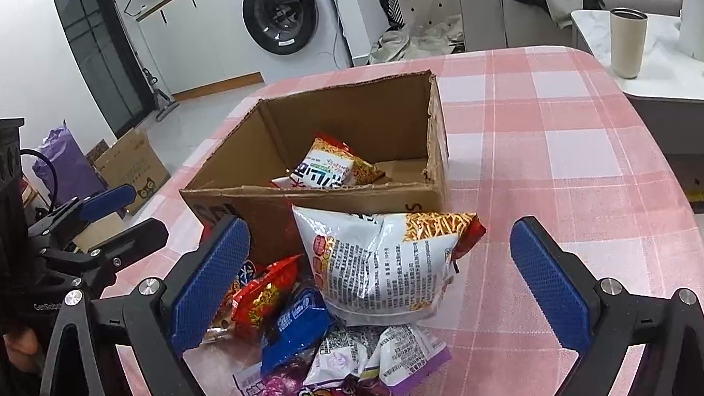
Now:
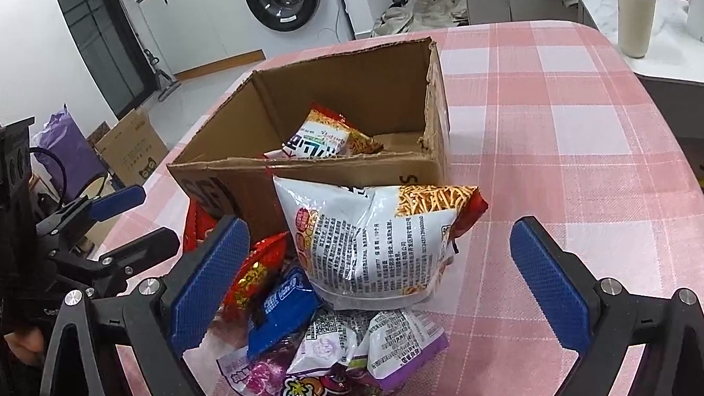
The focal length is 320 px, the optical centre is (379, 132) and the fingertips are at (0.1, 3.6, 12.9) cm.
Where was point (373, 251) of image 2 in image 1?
[384, 271]
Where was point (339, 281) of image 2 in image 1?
[353, 299]
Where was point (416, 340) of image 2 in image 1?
[422, 352]
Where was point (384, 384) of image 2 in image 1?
[395, 392]
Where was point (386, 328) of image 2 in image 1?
[395, 341]
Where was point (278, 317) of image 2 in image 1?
[292, 334]
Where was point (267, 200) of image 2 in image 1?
[280, 226]
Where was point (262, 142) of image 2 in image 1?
[268, 169]
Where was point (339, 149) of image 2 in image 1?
[344, 176]
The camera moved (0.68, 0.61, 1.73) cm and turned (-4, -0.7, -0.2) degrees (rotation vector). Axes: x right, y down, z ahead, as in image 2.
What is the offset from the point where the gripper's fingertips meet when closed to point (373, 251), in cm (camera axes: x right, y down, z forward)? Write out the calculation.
In image 1: (384, 271)
Lens distortion: too large to triangulate
Depth by eye: about 14.3 cm
Right of the camera: about -0.3 cm
Down from the camera: about 5.6 cm
From the fingertips = (right, down, depth) - fingertips = (-0.3, 5.6, 14.3) - (0.1, 3.6, 12.9) = (-0.4, 2.0, 1.4) cm
Would closing now pinch that exact spot? no
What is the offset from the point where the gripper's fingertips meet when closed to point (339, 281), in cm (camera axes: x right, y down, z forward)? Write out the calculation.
In image 1: (353, 299)
Lens distortion: large, but it mostly cancels out here
Corrected for the turn = (353, 299) rotated by (4, 0.7, 0.2) degrees = (357, 271)
Disparity in x = 357 - 339 = 18 px
Pixels from centre = 357 - 379 = -22 px
Depth = (focal length * move right - pixels from centre * move ahead) / disparity = (320 * 0.68 - (-22) * 1.73) / 18 = (217.6 - (-38.06)) / 18 = 255.66 / 18 = 14.2 cm
Right of the camera: about -1.9 cm
Down from the camera: about 7.2 cm
From the fingertips = (right, down, depth) - fingertips = (-1.9, 7.2, 14.2) - (0.1, 3.6, 12.9) = (-2.0, 3.6, 1.3) cm
Would closing now pinch that exact spot? no
